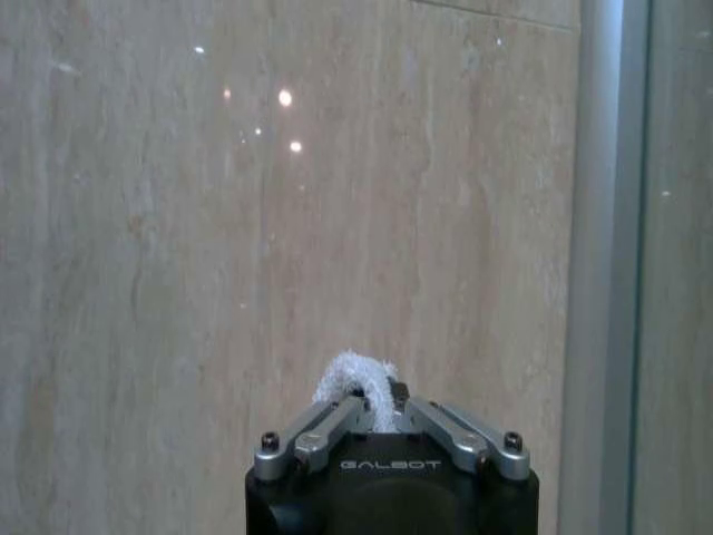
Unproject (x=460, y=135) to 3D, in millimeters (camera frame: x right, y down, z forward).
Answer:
(84, -88, 302)

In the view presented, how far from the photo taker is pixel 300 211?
290 millimetres

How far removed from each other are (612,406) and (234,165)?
321mm

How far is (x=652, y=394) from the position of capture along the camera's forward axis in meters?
0.293

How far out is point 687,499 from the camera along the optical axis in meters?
0.297

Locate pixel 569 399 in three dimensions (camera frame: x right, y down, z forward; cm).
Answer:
(17.4, 7.7, 30.0)

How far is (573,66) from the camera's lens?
0.313 m

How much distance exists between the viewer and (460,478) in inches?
4.96

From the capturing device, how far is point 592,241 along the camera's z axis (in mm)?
291

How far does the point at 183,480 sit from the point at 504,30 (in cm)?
37.9

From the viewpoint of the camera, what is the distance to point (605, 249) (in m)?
0.281

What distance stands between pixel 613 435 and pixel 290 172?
289 mm

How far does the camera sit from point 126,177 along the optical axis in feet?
0.913

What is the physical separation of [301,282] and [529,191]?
0.200 m

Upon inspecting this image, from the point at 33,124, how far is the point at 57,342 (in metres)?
0.125

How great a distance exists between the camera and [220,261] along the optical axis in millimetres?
284

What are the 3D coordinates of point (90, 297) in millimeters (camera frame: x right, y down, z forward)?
(-205, 12, 275)

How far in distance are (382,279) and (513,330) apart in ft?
0.376
